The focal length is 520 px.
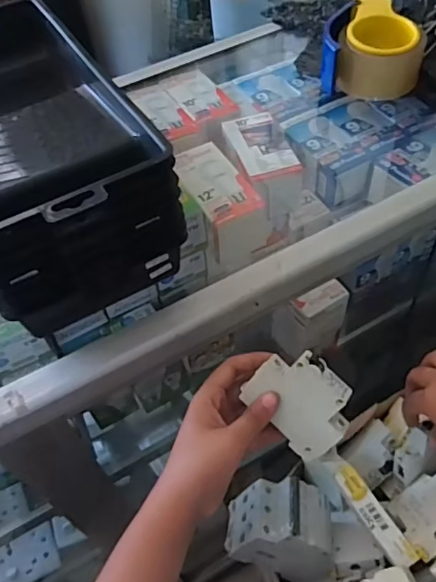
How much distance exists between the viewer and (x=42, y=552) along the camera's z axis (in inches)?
29.99

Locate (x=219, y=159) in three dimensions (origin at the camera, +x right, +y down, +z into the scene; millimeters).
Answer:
(2, -144, 571)

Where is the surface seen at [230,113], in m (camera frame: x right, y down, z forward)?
(0.015, -0.218, 0.639)

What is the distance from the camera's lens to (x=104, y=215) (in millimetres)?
345

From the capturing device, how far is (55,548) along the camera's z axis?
30.27 inches

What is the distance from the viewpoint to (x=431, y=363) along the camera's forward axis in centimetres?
44.4

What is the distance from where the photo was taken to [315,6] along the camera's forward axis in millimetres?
752

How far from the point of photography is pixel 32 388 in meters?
0.408

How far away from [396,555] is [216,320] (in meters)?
0.227

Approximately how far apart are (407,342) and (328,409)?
0.772 meters

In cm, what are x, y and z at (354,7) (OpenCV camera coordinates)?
(16.7, -34.5, 62.9)

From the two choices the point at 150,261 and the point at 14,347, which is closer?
the point at 150,261

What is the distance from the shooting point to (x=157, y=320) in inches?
17.67

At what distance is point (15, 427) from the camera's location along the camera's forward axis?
1.320 ft

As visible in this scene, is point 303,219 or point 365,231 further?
point 303,219

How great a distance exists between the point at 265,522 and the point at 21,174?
0.339 m

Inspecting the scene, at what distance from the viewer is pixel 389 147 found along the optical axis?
0.651m

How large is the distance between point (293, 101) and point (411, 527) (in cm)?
55.0

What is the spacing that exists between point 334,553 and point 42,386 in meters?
0.290

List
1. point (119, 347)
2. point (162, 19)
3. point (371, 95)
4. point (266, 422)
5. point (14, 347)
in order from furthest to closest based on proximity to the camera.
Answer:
point (162, 19) > point (371, 95) > point (14, 347) > point (119, 347) > point (266, 422)

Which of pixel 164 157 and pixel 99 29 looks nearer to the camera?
pixel 164 157

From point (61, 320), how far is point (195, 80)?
42.1 cm

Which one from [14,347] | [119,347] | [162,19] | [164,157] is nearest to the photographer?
[164,157]
